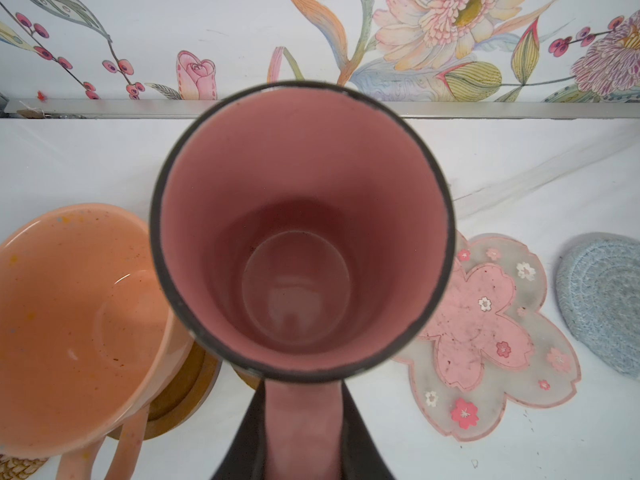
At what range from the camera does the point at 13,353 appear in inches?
5.71

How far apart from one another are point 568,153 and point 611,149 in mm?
42

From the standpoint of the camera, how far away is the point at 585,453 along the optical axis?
0.643 feet

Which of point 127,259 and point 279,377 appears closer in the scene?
point 279,377

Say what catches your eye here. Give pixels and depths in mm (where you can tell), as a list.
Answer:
- pink cup (302, 233)
- peach cup (54, 329): 169 mm

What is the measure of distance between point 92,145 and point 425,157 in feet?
1.137

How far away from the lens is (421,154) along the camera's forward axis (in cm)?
8.2

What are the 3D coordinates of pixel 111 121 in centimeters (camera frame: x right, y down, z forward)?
(-23.6, -12.4, 28.4)

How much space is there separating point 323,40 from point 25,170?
336mm

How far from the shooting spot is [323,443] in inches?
2.52

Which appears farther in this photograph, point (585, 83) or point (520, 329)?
point (585, 83)

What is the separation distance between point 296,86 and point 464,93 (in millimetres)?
319

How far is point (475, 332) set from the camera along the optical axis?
218 millimetres

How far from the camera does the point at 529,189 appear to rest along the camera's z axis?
26.5cm

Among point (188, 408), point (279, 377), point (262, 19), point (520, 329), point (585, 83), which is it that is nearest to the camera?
point (279, 377)

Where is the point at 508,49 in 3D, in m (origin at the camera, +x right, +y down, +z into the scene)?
(0.189, -0.180, 0.282)

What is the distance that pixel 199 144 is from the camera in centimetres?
7.5

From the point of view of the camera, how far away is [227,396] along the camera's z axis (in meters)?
0.199
